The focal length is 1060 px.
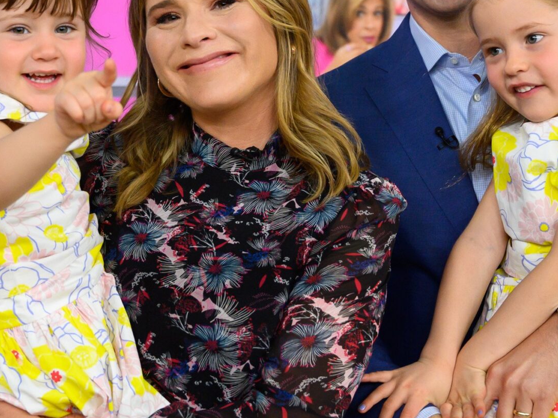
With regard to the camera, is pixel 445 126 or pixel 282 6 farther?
pixel 445 126

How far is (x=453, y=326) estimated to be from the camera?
175 cm

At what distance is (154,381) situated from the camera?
5.09ft

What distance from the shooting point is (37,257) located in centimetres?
153

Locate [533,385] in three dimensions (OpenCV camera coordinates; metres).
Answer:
(0.39, 0.27, 1.63)

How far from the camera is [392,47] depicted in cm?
201

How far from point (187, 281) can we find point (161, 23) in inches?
15.5

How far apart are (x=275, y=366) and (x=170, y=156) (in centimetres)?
38

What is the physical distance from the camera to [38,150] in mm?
1336

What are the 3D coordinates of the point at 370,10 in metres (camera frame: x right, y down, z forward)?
(0.31, -0.67, 3.55)

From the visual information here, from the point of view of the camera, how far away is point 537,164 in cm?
170

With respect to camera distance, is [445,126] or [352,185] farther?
[445,126]

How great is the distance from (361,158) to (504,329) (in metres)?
0.35

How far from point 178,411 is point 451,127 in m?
0.79

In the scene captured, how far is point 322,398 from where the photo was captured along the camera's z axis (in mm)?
1441

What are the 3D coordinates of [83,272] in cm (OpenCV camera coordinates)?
(-29, 9, 157)

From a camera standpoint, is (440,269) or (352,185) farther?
(440,269)

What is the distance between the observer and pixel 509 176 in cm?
175

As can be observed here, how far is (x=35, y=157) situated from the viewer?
1340mm

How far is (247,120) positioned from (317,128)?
0.11m

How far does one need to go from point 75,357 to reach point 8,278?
16 centimetres
